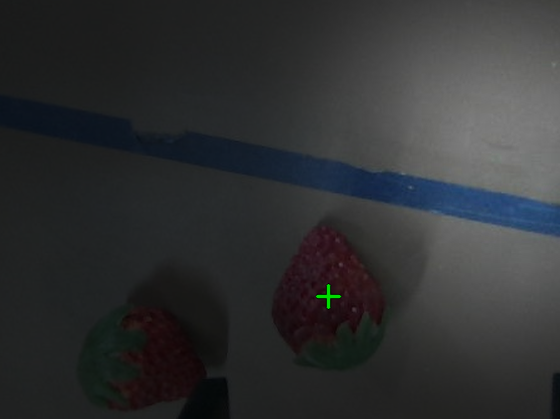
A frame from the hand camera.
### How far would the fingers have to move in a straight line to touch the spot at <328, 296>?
Around 3.4 centimeters

